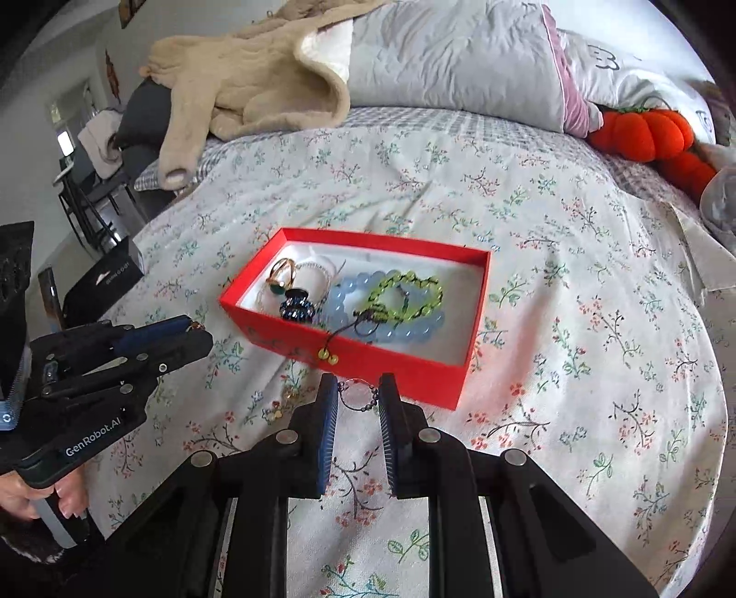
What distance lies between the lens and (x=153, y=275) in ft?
1.087

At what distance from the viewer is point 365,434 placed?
170 millimetres

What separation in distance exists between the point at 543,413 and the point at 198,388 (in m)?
0.274

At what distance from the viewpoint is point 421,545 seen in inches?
4.56

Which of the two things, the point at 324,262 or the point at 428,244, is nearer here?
the point at 428,244

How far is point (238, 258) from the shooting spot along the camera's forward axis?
1.045 feet

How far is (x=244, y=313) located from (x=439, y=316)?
5.27 inches

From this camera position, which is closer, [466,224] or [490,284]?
[490,284]

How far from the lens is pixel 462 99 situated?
20.61 inches

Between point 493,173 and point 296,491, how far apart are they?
0.441m

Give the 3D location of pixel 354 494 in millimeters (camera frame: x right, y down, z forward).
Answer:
(-3, 111, 145)

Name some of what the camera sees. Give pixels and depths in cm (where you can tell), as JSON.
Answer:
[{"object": "red box", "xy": [414, 372], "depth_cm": 14.7}, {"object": "blue bead bracelet", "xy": [414, 329]}, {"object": "thin beaded hoop earring", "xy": [359, 396]}]

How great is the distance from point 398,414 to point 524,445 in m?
0.121

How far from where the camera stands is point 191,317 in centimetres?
26.7

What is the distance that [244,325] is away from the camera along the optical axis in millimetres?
213

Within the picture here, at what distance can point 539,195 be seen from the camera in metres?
0.321

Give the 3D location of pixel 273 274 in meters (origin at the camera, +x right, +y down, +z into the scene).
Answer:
(-0.067, -0.028, 0.212)

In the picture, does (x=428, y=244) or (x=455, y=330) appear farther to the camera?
(x=428, y=244)
